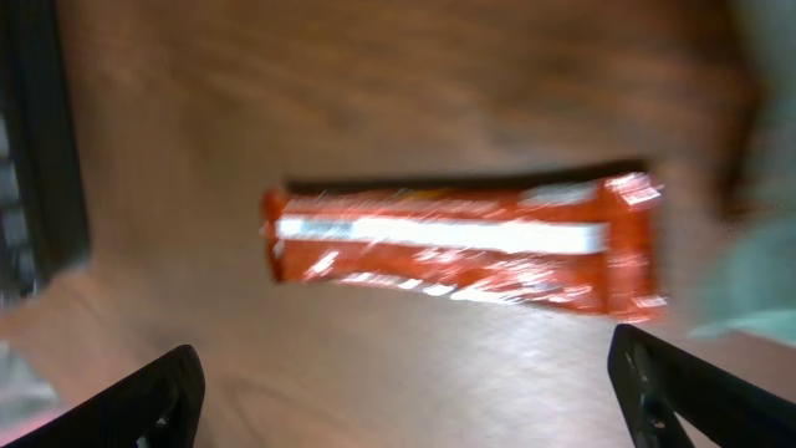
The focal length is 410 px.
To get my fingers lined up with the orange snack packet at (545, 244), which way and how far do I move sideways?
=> 5.3 cm right.
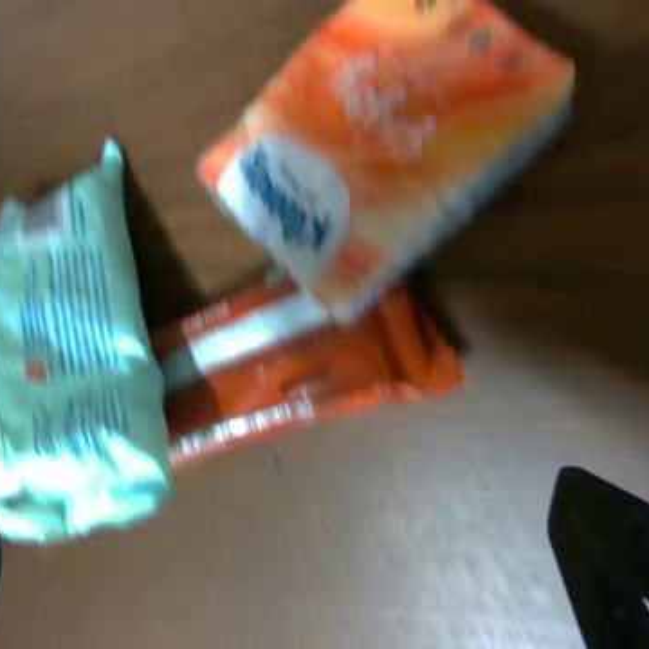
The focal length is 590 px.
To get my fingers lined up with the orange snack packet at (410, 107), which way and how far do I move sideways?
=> 3.3 cm right.
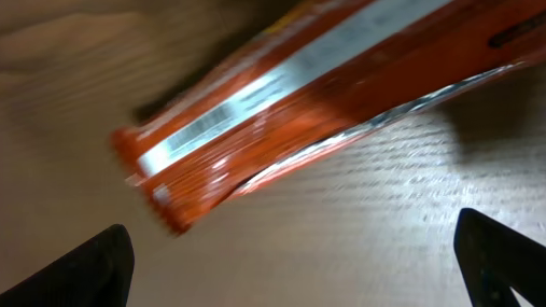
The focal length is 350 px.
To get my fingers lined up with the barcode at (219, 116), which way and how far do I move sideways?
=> 2.2 cm left.
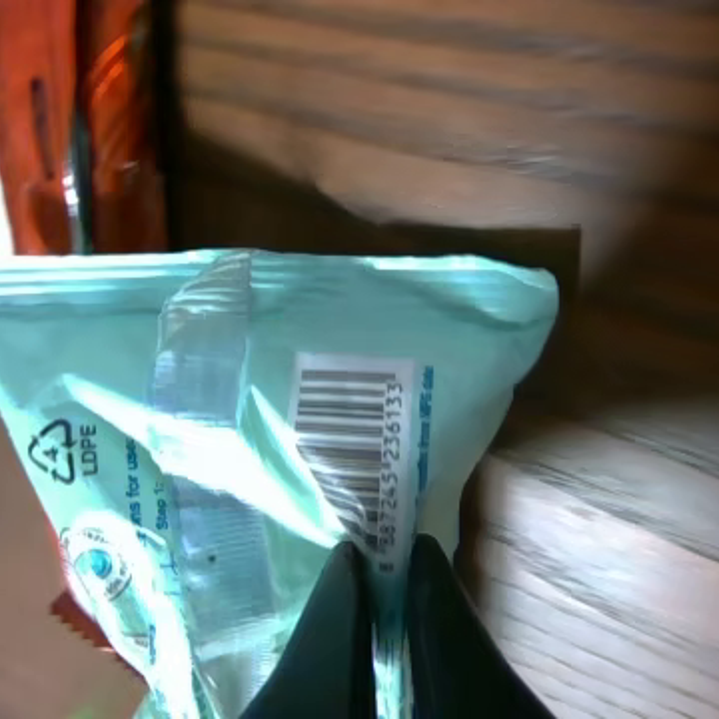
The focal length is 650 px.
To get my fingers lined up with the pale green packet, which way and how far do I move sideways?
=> 1.6 cm left.
